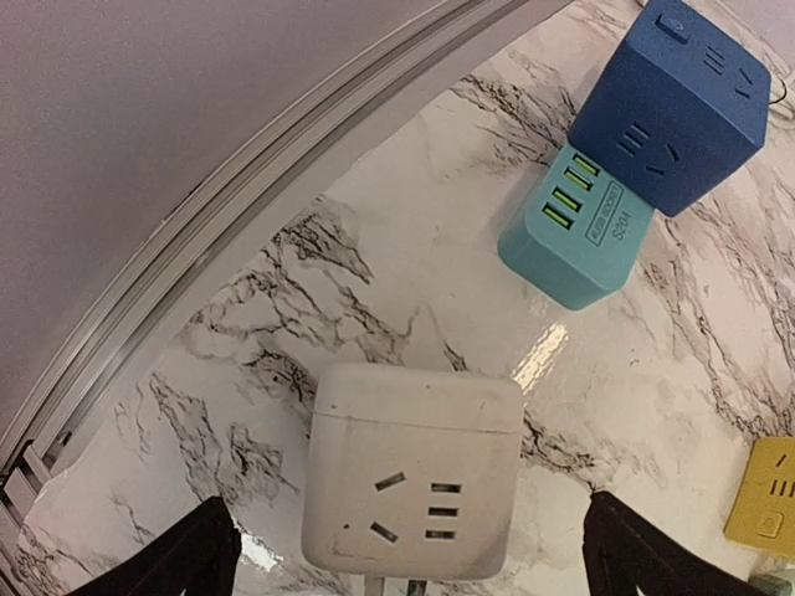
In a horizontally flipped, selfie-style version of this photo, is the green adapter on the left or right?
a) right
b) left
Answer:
b) left
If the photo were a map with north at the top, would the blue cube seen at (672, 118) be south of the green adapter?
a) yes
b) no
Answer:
b) no
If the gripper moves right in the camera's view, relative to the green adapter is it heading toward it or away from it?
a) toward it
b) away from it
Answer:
a) toward it
